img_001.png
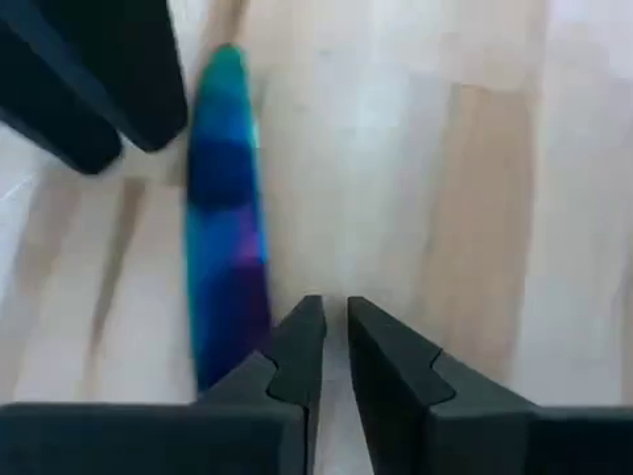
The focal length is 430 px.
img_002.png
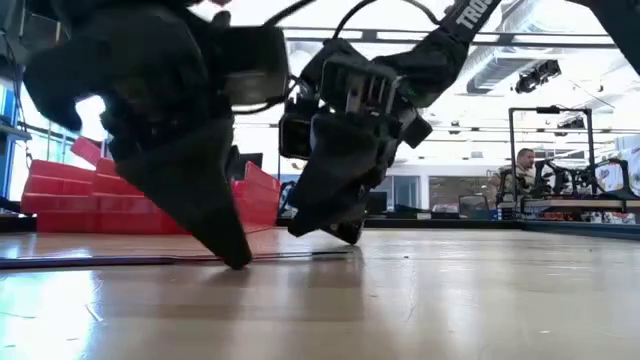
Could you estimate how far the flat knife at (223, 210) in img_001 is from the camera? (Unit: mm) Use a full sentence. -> The estimated depth of the flat knife at (223, 210) in img_001 from the camera is 121 mm.
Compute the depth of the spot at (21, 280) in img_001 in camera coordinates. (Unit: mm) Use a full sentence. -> The range from the camera to the spot at (21, 280) in img_001 is 117 mm.
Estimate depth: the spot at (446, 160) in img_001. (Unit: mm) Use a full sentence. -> The picture puts the spot at (446, 160) in img_001 at a depth of 136 mm.
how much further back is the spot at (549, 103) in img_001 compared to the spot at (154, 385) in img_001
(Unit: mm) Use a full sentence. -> The depth of the spot at (549, 103) in img_001 minus the depth of the spot at (154, 385) in img_001 comes out to 29 mm.
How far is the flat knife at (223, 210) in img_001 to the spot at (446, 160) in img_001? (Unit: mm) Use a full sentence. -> In the real scene, the flat knife at (223, 210) in img_001 and the spot at (446, 160) in img_001 are separated by 71 mm, point to point.
